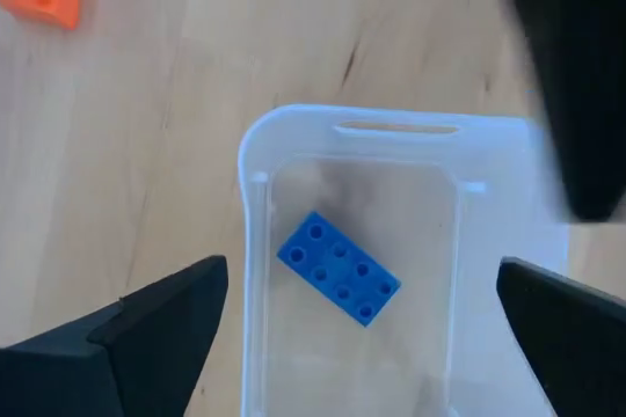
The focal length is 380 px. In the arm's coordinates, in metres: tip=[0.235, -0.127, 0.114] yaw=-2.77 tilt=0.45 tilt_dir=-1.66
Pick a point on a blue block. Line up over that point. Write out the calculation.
Blue block: pixel (339, 269)
Where the gripper would land: (309, 257)
Gap right in the image ≈ 0.015 m
Gap up in the image ≈ -0.007 m
Image right, in the arm's axes = (cos(yaw), sin(yaw)) = (cos(-2.77), sin(-2.77)) = (-0.932, -0.363)
Image up, in the arm's axes = (-sin(yaw), cos(yaw)) = (0.363, -0.932)
Move = gap right · image right + gap up · image up = 0.015 · (-0.932, -0.363) + (-0.007) · (0.363, -0.932) = (-0.017, 0.001) m
New position = tip + move = (0.235, -0.127) + (-0.017, 0.001) = (0.218, -0.126) m
Length of the move = √((-0.017)² + 0.001²) = 0.017 m
Already lined up (within 0.02 m)? 0.017 < 0.02, so yes
